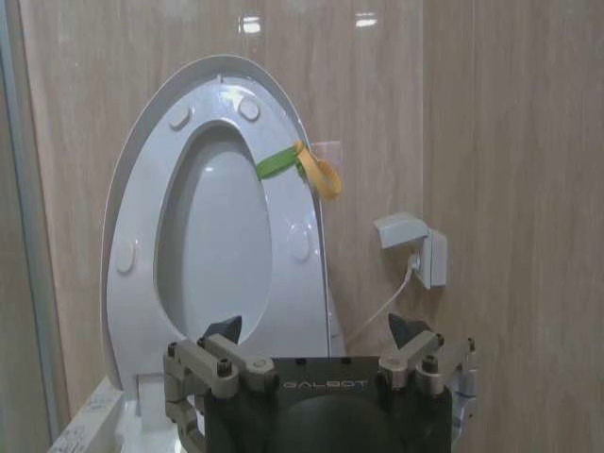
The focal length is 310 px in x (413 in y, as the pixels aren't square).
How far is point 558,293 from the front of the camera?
17.05 inches

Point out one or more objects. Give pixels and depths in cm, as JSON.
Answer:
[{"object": "lid", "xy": [212, 235], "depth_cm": 55.3}]

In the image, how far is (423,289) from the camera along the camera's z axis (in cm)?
86.9

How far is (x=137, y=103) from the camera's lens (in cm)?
81.4

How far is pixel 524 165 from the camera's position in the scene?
490 mm

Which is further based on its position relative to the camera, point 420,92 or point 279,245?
point 420,92

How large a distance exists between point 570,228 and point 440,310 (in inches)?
17.15

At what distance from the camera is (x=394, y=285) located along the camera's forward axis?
817 millimetres

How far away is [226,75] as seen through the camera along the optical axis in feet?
1.926

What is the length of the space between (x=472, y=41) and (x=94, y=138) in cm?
94.3

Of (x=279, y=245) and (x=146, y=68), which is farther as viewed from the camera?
(x=146, y=68)

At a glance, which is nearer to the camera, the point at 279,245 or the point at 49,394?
the point at 279,245

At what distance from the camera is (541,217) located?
0.458 meters

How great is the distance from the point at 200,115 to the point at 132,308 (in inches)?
10.82

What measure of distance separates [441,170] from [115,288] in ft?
2.435

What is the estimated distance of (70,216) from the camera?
82.8 cm

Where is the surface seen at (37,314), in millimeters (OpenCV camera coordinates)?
(-735, 167, 826)

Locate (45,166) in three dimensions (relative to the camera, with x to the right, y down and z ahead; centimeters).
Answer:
(-70.9, -13.7, 82.3)
